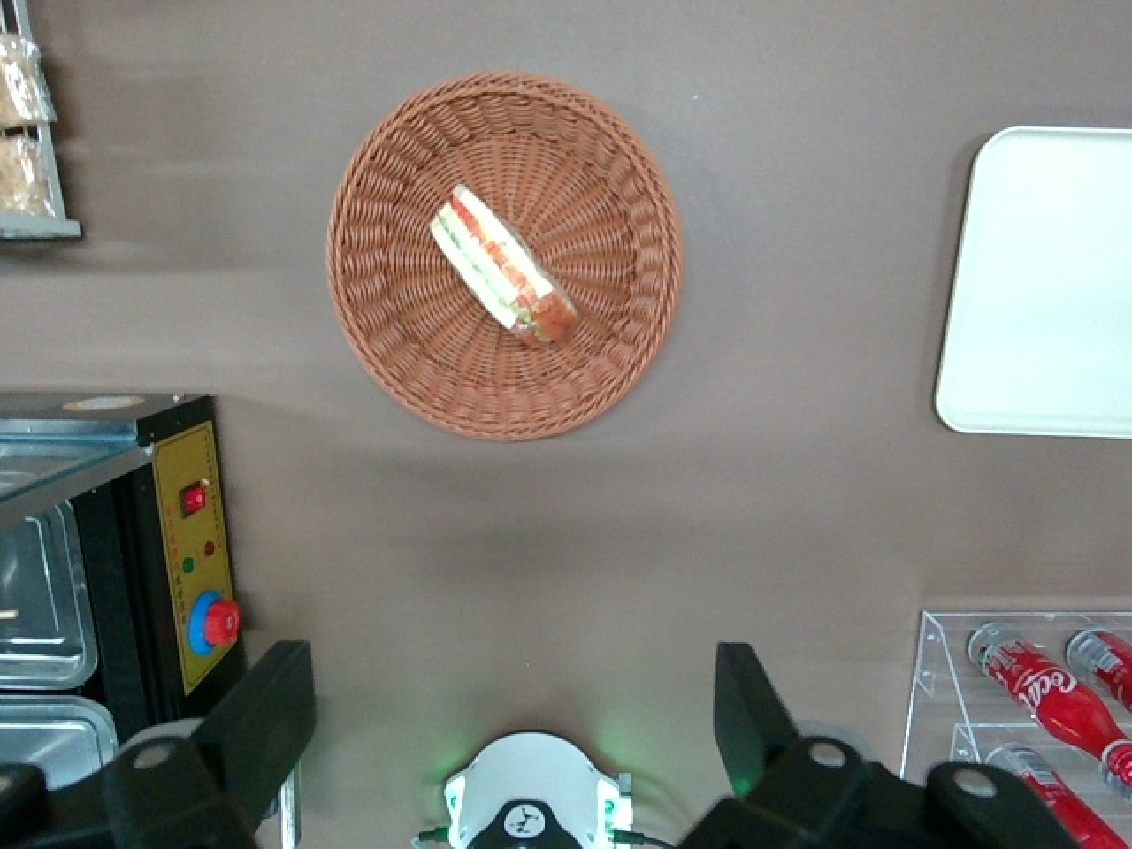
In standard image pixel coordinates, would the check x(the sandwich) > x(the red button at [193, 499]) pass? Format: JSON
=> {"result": "yes"}
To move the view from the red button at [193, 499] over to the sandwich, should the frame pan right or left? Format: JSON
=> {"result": "right"}
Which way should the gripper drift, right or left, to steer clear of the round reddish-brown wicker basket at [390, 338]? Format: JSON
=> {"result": "right"}
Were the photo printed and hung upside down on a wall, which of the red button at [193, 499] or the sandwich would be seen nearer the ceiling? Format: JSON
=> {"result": "the red button"}
